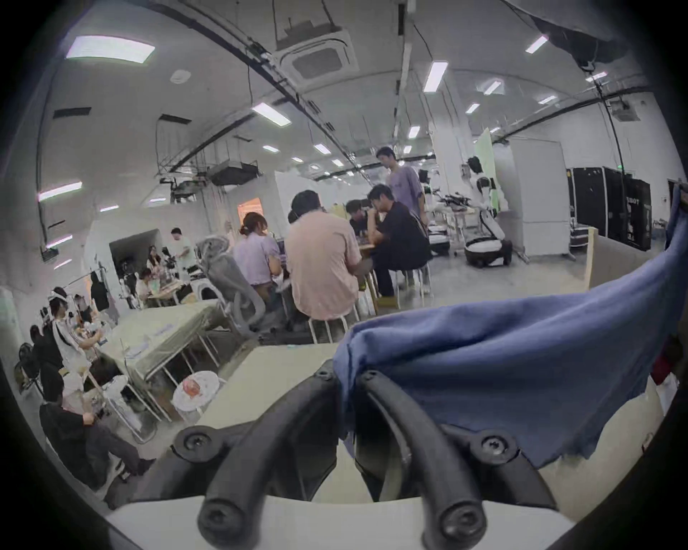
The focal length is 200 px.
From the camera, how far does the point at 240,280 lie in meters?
1.292

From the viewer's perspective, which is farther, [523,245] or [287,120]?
[287,120]

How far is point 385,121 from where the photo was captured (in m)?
6.076

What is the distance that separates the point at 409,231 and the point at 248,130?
6.830 metres

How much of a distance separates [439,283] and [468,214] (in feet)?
4.789

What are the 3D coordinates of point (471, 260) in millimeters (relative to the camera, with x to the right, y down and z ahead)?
(1833, -221, 2592)

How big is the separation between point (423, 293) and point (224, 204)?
717.7 cm

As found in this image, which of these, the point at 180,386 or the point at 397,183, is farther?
the point at 397,183

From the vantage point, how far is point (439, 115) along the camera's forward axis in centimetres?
403.8

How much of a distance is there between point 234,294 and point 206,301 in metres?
0.749

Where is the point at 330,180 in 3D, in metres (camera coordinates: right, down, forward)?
(-0.542, -3.725, 7.432)

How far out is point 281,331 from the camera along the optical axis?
1.652m

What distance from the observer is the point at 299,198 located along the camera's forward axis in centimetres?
132.6

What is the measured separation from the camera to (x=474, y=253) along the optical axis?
2450mm

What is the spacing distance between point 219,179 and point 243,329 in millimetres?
5965

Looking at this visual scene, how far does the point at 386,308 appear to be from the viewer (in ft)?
6.964

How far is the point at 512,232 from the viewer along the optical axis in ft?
8.247

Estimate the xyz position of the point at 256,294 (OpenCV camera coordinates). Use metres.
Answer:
(-0.643, 0.135, 1.395)

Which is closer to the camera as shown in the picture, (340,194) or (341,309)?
(341,309)

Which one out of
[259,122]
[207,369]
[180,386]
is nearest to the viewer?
[180,386]

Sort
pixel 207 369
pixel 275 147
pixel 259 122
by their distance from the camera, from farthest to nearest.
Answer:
1. pixel 275 147
2. pixel 259 122
3. pixel 207 369

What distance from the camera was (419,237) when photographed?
1662 millimetres

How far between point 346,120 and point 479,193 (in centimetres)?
624.6
